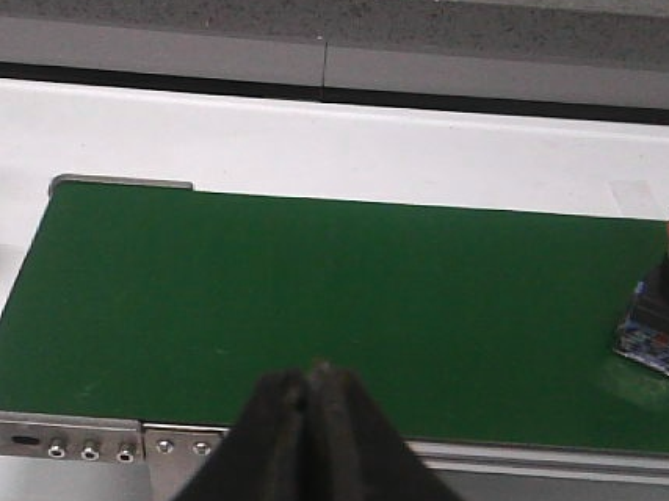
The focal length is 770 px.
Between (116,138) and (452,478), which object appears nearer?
(452,478)

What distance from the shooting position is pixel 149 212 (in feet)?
1.34

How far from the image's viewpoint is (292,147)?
0.57 metres

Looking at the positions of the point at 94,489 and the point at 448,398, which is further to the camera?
the point at 94,489

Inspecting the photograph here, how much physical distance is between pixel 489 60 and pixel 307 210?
24.6cm

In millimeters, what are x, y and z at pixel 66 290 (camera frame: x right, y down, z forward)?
(-128, 19, 363)

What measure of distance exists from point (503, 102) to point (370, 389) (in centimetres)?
35.2

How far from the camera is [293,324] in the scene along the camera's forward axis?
1.187ft

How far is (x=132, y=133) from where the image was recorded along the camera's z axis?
0.56m

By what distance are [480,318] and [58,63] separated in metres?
0.41

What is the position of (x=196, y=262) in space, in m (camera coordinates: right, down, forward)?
(-0.070, 0.006, 0.385)

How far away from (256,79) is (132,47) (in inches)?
3.85

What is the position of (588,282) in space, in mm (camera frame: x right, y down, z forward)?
(128, 16, 397)

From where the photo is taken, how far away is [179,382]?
332mm

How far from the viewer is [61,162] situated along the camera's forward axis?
0.54 metres

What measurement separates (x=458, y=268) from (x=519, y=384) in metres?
0.07

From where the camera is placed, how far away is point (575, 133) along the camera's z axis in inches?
23.94

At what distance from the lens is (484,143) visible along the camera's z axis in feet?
1.94

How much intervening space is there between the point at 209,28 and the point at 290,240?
0.24 metres

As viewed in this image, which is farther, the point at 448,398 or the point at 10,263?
the point at 10,263

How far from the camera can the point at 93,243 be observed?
0.39 metres

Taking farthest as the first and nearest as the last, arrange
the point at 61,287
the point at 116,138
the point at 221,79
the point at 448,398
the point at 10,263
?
1. the point at 221,79
2. the point at 116,138
3. the point at 10,263
4. the point at 61,287
5. the point at 448,398

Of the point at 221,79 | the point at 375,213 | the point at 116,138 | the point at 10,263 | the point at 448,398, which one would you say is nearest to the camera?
the point at 448,398
